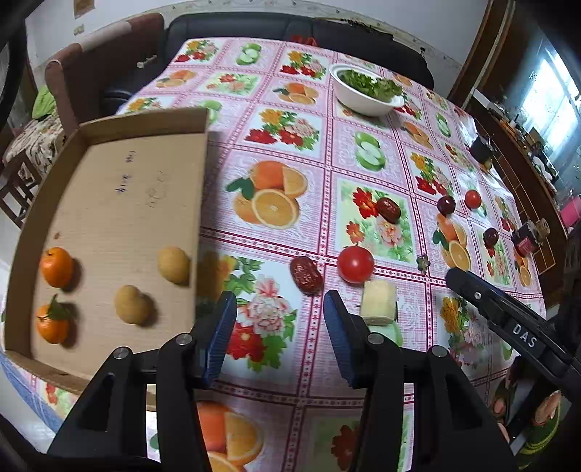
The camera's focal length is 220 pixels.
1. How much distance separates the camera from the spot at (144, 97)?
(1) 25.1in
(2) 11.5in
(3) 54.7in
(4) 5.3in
(2) 11.5in
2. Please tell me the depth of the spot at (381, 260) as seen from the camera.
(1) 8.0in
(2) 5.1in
(1) 8.0in
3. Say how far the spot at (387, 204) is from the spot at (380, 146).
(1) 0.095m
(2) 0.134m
(2) 0.134m
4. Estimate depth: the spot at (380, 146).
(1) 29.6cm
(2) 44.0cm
(1) 29.6cm
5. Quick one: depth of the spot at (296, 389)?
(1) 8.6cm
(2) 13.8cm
(2) 13.8cm
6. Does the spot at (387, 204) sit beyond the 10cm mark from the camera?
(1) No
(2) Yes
(2) Yes
